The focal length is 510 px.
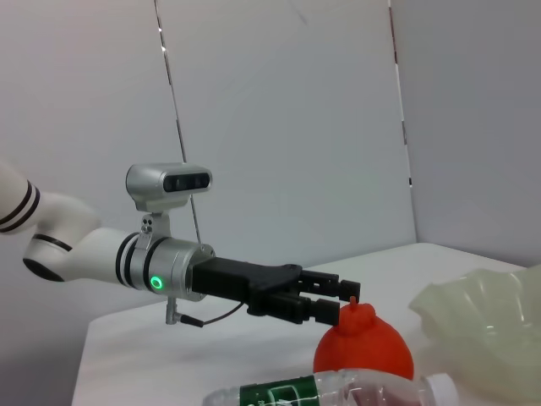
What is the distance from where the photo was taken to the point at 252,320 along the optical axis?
0.680 m

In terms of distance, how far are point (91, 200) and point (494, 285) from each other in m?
0.577

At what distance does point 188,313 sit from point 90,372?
18.6 cm

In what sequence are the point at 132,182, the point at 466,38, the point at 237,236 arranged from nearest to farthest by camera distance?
the point at 132,182
the point at 466,38
the point at 237,236

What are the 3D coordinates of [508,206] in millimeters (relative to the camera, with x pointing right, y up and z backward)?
(335, -4, -745)

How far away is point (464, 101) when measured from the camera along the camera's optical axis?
2.541 ft

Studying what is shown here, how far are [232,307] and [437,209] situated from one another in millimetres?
398

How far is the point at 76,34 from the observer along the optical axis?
29.55 inches

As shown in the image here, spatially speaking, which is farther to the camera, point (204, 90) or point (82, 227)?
point (204, 90)

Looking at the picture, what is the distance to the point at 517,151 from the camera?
70.5 cm

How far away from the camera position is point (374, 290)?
72.6 centimetres

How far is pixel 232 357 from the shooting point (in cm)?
56.9

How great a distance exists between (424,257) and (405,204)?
121 mm

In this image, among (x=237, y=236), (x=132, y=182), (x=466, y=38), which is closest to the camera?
(x=132, y=182)

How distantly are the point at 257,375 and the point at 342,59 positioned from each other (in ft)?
1.845

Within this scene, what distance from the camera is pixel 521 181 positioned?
71.3 centimetres

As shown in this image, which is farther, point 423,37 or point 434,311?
point 423,37

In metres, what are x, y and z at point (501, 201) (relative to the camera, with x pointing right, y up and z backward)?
(0.329, 0.004, -0.753)

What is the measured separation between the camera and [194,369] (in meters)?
0.552

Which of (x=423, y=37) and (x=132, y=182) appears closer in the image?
(x=132, y=182)

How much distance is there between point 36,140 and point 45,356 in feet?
1.083

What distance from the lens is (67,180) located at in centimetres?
77.8

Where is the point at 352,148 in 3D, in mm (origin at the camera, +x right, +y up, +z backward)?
(133, 98, -898)
